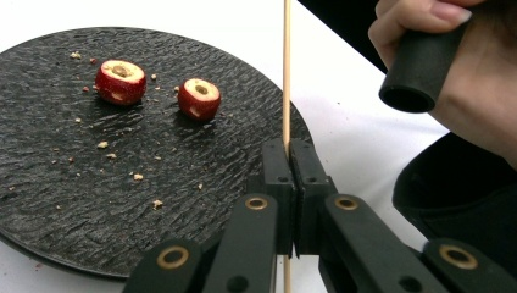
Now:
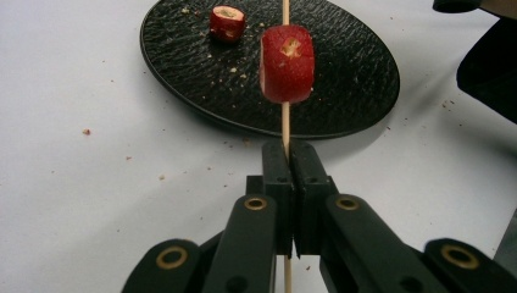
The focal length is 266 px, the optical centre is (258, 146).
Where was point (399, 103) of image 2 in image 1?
hidden
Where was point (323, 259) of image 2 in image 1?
on the gripper
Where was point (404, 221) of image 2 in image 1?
out of view
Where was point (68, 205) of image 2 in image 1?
out of view
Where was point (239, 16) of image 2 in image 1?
[137, 77]
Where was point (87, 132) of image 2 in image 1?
out of view
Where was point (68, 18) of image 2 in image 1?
out of view
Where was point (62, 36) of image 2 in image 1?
out of view
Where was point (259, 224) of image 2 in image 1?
on the gripper
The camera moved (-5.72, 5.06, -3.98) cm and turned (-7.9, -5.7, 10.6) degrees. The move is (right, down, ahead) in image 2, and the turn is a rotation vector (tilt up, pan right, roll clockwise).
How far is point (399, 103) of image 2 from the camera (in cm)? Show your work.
Match in image 1: hidden, so can't triangulate
Depth by eye: about 23.1 cm
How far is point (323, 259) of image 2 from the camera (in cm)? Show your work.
Match in image 1: it moves with the camera, so can't triangulate
Depth by eye: about 7.6 cm
